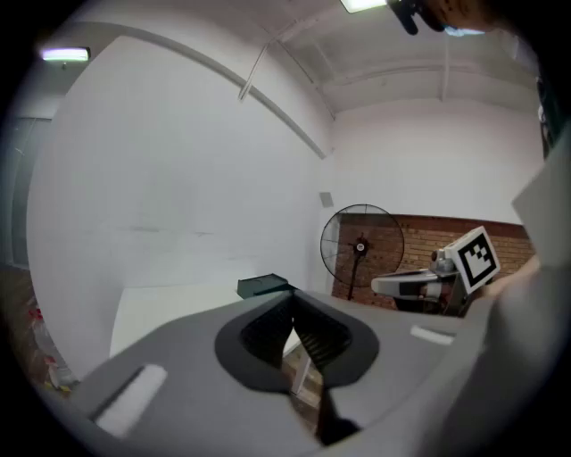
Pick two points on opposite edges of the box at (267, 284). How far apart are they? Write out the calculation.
Physical size ≈ 27.0 cm
Edges: (237, 290), (287, 281)
Size in pixels = √((287 - 237)² + (290 - 281)²) = 51 px
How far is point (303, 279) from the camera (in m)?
1.49
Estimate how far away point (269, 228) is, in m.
1.04
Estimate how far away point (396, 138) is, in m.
1.18
